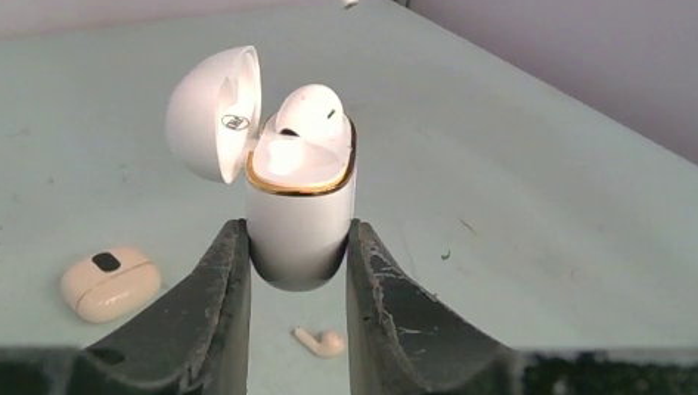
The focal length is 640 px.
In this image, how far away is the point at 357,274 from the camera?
116 mm

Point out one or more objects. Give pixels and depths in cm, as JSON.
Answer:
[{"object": "white charging case", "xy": [300, 210], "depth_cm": 12.6}, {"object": "seated earbud", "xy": [309, 118], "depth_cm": 12.9}]

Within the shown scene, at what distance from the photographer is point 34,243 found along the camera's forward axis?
15.84 inches

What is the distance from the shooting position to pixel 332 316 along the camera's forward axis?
407 millimetres

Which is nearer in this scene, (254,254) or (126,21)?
(254,254)

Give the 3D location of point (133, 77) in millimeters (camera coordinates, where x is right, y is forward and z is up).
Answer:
(-209, 597, 116)

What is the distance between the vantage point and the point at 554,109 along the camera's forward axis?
726 mm

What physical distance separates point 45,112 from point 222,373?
51.1cm

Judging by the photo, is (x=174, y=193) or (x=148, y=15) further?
(x=148, y=15)

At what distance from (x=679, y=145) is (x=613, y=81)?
0.342 feet

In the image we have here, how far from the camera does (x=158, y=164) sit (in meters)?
0.497

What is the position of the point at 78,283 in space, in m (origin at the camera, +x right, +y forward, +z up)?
(-0.155, 0.357, -0.049)

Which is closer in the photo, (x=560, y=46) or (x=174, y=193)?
(x=174, y=193)

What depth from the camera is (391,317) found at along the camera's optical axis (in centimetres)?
9.1

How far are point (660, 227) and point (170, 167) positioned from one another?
1.387 ft

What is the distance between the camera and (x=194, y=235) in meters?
0.441

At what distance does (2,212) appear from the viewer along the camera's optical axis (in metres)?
0.417

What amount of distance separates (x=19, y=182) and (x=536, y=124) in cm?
50.3
